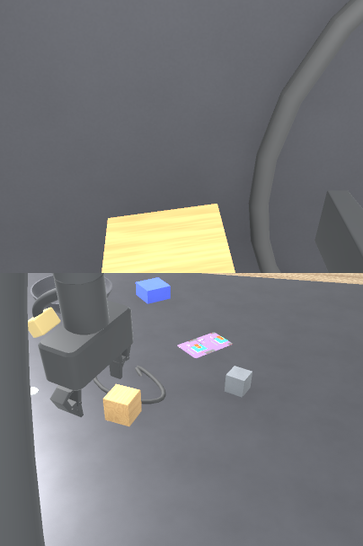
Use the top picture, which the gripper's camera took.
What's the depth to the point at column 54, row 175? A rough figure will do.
13 cm
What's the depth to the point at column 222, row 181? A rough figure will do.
13 cm
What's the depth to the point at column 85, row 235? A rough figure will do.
14 cm
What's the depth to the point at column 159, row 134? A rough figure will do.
12 cm
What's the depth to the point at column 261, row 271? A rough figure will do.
15 cm
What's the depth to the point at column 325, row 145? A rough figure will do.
13 cm
